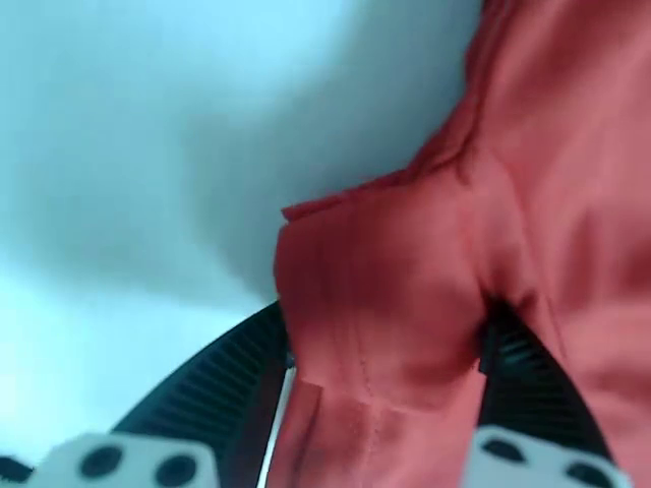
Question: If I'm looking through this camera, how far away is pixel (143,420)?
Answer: approximately 8 centimeters

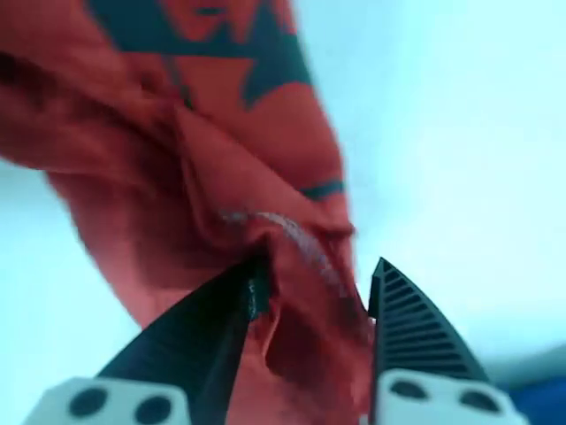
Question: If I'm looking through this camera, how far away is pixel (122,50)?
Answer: approximately 13 centimeters

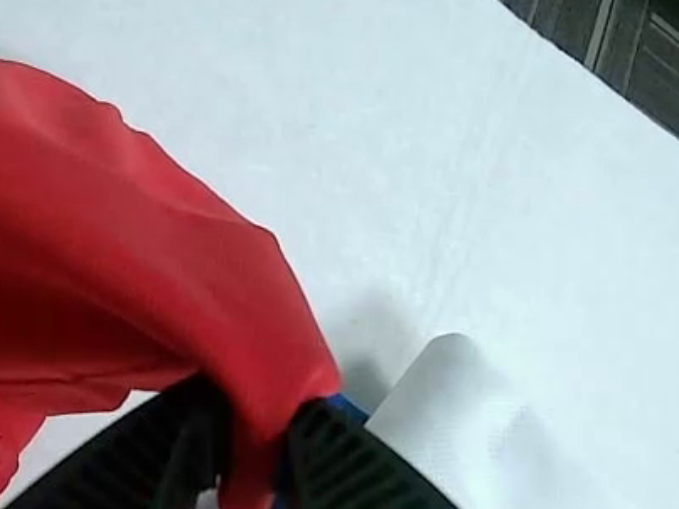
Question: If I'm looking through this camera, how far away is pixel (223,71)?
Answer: approximately 26 centimeters

